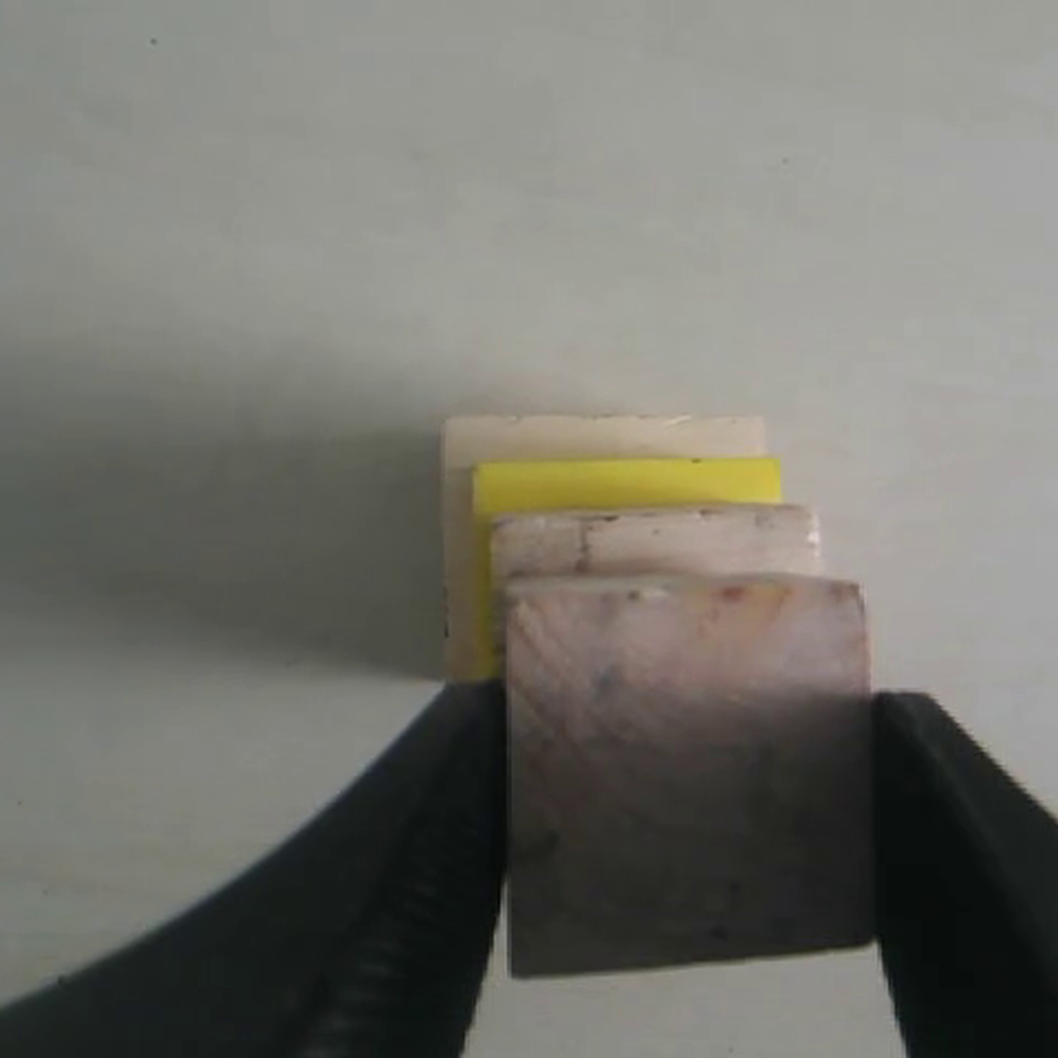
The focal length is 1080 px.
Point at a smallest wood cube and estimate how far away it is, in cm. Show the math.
Location: (695, 728)
Edge pixels: (686, 578), (691, 961)
Apparent size = √((691 - 686)² + (961 - 578)²) = 383 px
Actual size ≈ 3.8 cm
Depth = focal length · actual size / apparent size = 1080 · 3.8 / 383 = 10.7 cm
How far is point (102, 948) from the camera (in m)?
0.32
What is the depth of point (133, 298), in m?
0.32
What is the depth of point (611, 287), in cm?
34.8
